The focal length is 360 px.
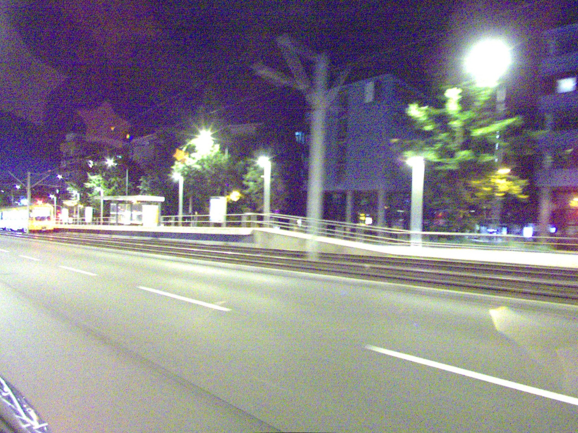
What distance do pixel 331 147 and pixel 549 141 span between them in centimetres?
2575

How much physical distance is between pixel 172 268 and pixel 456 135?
23.1m

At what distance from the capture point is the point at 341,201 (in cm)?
5718

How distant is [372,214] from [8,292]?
160 feet

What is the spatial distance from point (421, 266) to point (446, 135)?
16.3 metres

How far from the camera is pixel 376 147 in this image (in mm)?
45447

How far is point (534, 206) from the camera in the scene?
129 ft

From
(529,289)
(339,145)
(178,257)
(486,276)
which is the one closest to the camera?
(529,289)

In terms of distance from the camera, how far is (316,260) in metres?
13.4

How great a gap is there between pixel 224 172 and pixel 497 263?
35761 millimetres

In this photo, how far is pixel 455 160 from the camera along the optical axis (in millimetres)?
24677

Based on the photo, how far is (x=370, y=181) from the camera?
4605 centimetres

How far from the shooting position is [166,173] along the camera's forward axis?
54316mm

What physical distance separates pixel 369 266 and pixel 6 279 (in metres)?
10.4

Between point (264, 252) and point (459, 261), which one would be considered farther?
point (264, 252)

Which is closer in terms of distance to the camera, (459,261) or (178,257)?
(459,261)

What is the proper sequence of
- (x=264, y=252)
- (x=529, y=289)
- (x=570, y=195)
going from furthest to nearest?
(x=570, y=195), (x=264, y=252), (x=529, y=289)

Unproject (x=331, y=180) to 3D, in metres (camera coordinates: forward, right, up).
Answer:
(50.68, 5.96, 4.86)

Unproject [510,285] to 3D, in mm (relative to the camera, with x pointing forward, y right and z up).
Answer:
(7909, 4931, -1500)

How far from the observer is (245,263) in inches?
478

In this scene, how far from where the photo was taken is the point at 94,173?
7040 cm

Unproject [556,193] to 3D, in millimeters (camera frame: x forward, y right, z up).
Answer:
(37198, 28088, 2382)

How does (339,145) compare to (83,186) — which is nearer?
(339,145)
